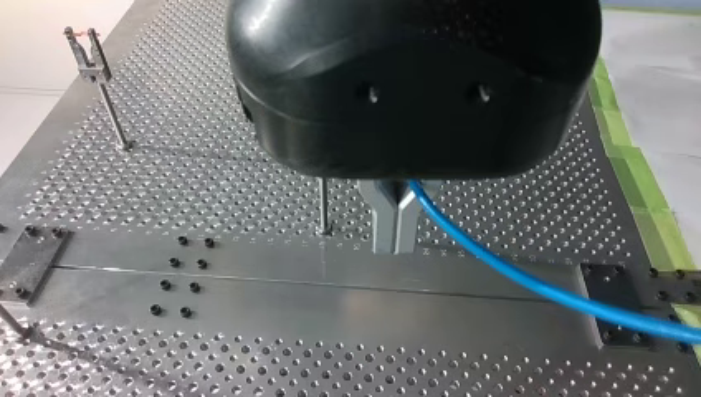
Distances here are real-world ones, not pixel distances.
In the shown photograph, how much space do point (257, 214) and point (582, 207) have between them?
15.85 inches

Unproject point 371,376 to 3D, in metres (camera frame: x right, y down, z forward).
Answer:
(0.015, 0.156, 0.473)

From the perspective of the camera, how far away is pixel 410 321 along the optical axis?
1.684 ft

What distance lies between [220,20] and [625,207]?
28.89 inches

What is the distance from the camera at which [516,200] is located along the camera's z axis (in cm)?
63.3

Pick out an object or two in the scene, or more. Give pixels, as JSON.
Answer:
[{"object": "blue cable", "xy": [513, 277]}]

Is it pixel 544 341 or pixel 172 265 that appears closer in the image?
pixel 544 341

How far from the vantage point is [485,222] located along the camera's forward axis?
0.607 metres

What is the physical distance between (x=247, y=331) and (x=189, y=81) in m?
0.457

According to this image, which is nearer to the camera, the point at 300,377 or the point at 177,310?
the point at 300,377

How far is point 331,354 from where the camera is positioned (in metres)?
0.486

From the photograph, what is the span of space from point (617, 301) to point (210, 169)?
1.651 ft

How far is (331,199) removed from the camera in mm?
626

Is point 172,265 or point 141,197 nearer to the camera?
point 172,265

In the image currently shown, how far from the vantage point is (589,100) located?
78.5 cm

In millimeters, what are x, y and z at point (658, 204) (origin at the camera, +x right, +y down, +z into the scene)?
(383, -7, 636)

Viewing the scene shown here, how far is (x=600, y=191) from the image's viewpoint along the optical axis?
2.130 feet

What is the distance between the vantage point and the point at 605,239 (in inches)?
23.41
